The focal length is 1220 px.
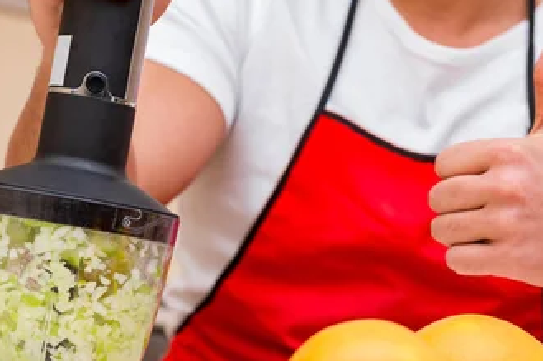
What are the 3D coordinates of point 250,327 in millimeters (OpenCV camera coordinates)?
(-22, 147, 1224)

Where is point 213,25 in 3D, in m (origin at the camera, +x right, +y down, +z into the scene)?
(-0.06, -0.16, 1.26)

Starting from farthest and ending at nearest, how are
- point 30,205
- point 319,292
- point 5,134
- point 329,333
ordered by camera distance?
point 5,134 → point 319,292 → point 30,205 → point 329,333

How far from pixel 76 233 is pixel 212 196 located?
68 centimetres

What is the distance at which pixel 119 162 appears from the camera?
62cm

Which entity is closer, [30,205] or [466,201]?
[30,205]

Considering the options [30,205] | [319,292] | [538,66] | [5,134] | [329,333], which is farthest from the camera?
[5,134]

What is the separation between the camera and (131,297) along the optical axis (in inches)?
24.3

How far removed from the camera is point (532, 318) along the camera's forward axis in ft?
4.02

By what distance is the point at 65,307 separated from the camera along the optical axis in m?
0.60

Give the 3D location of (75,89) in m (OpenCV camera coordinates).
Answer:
(-0.10, -0.05, 0.61)

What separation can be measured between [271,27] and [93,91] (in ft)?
2.22

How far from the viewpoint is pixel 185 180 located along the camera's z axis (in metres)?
1.21

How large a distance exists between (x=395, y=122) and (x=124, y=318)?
27.0 inches

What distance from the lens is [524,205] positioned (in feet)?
2.81

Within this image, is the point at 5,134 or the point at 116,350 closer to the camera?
the point at 116,350

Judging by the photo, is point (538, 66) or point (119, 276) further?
point (538, 66)

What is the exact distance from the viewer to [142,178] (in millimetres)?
1183

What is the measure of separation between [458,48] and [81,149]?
77cm

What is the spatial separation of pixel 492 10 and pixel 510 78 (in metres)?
0.10

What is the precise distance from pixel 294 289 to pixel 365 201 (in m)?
0.11

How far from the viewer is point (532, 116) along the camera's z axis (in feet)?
4.19

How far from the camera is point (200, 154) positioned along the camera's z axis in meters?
1.22
